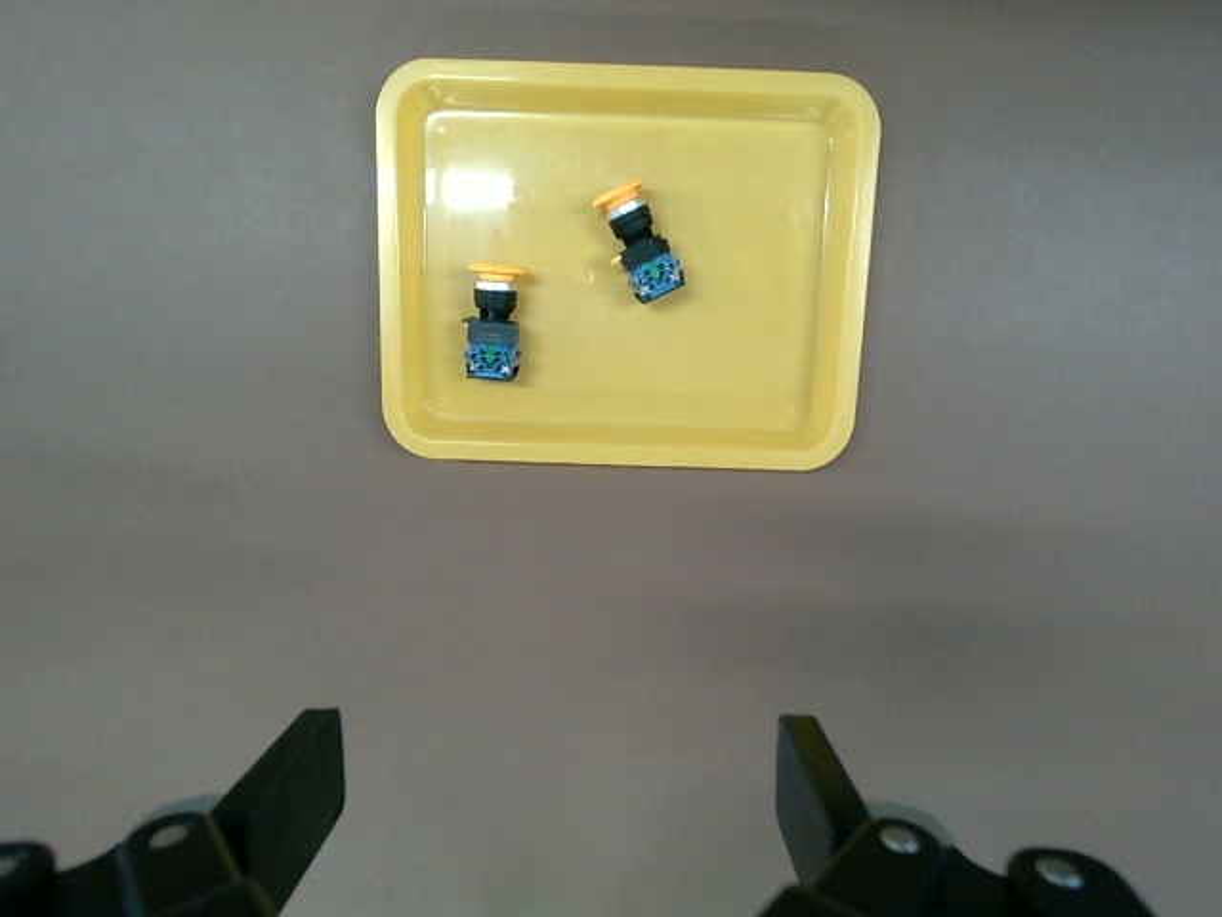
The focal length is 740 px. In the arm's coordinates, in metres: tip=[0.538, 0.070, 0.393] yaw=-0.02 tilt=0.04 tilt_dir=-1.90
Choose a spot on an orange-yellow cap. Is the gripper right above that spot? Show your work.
Orange-yellow cap: pixel (631, 190)
Going straight down, the gripper lands at: (602, 461)
Offset right in the image ≈ 0.021 m
Offset up in the image ≈ 0.186 m
Image right, in the arm's axes = (cos(yaw), sin(yaw)) = (cos(-0.02), sin(-0.02)) = (1.000, -0.020)
Image up, in the arm's axes = (-sin(yaw), cos(yaw)) = (0.020, 1.000)
Move = offset right × image right + offset up × image up = 0.021 × (1.000, -0.020) + 0.186 × (0.020, 1.000) = (0.025, 0.186) m
Goal = tip + move = (0.538, 0.070) + (0.025, 0.186) = (0.563, 0.256) m
Length of the move = √(0.025² + 0.186²) = 0.188 m
Lined up (within 0.02 m)? 0.188 ≥ 0.02, so no
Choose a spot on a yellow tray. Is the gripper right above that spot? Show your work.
Yellow tray: pixel (728, 373)
Going straight down, the gripper lands at: (602, 461)
Offset right in the image ≈ 0.093 m
Offset up in the image ≈ 0.062 m
Image right, in the arm's axes = (cos(yaw), sin(yaw)) = (cos(-0.02), sin(-0.02)) = (1.000, -0.020)
Image up, in the arm's axes = (-sin(yaw), cos(yaw)) = (0.020, 1.000)
Move = offset right × image right + offset up × image up = 0.093 × (1.000, -0.020) + 0.062 × (0.020, 1.000) = (0.094, 0.060) m
Goal = tip + move = (0.538, 0.070) + (0.094, 0.060) = (0.632, 0.130) m
Length of the move = √(0.094² + 0.060²) = 0.112 m
Lined up (within 0.02 m)? 0.112 ≥ 0.02, so no
